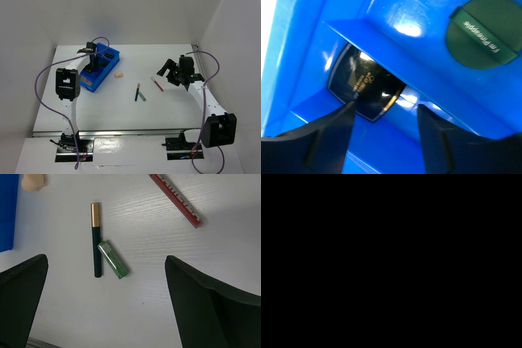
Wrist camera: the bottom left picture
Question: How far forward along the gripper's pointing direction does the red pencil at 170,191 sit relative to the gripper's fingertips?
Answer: 13.0 cm

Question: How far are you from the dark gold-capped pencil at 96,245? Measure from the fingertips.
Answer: 20.6 cm

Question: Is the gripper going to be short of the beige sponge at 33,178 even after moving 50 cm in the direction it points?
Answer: no

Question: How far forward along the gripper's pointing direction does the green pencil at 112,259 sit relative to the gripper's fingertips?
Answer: 10.1 cm

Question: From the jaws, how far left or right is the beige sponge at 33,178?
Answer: left by 15.1 cm

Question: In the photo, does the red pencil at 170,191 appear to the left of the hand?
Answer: no

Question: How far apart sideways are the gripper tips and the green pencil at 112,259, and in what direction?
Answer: right by 0.4 cm

